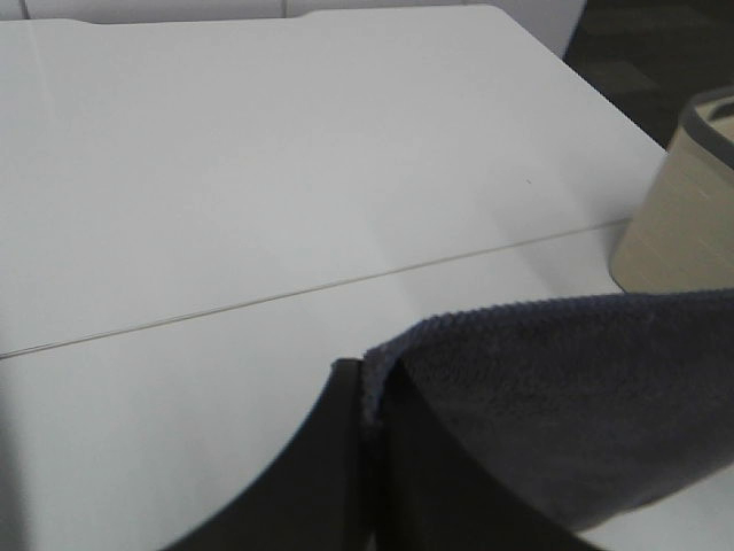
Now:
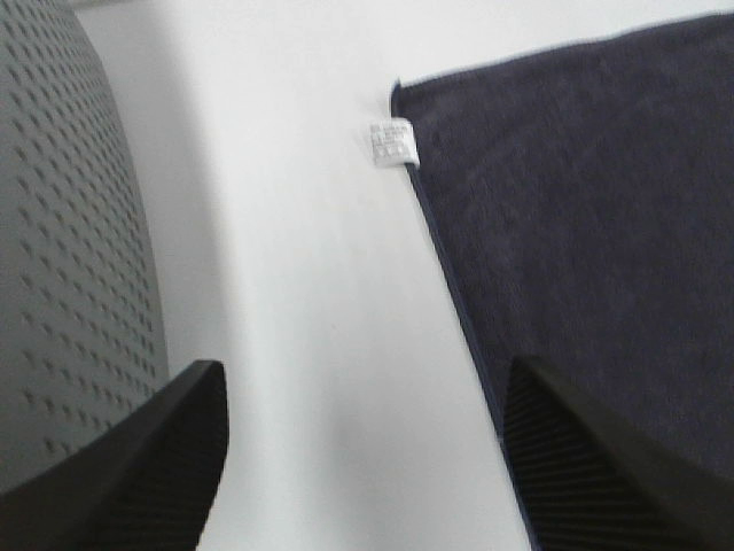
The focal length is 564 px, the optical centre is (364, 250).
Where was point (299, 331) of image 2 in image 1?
out of view
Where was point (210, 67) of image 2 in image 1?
[30, 428]
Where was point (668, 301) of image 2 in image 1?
out of view
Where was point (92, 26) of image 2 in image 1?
out of view
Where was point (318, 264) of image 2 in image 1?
out of view
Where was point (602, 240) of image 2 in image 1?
out of view
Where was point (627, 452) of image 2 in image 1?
on the gripper
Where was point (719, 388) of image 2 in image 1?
out of view
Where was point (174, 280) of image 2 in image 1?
out of view
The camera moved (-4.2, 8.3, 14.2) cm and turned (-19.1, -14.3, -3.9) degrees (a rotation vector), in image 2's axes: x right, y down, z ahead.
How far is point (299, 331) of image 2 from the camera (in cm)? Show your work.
In image 1: out of view, so can't triangulate
Estimated depth ≈ 30.3 cm
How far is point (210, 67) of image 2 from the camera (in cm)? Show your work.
In image 1: (30, 428)
Lens distortion: small
With the camera's turn undone = (30, 428) rotated by (19.1, 14.3, 3.9) degrees = (204, 210)
Shift in y = 210 - 67 = 143 px
Pixels from centre = 210 - 250 = -40 px
Depth = (focal length · move down - pixels from centre · move ahead) / shift = (564 · 8.3 - (-40) · 14.2) / 143 = (4681.2 - (-568)) / 143 = 5249.2 / 143 = 36.7 cm
